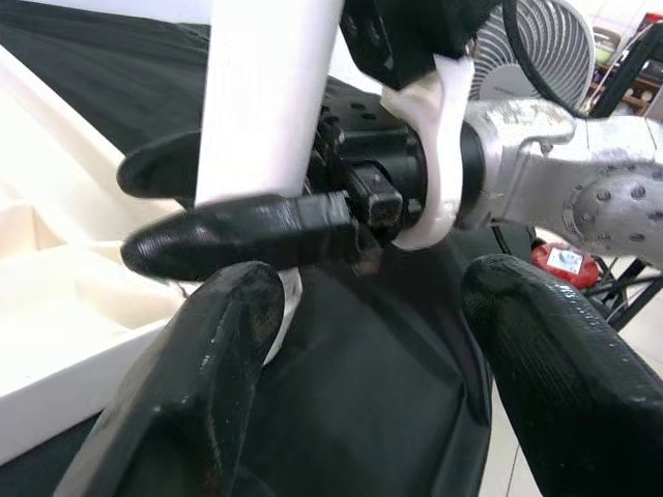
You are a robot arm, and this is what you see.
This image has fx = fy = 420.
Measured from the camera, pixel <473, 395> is 0.206 m away.
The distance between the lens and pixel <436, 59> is 0.131 m.
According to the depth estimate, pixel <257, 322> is 0.087 m from the camera.
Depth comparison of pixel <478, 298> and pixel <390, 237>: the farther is pixel <390, 237>.
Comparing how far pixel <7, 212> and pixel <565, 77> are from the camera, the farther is pixel <565, 77>.
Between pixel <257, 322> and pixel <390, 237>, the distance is 0.082 m.
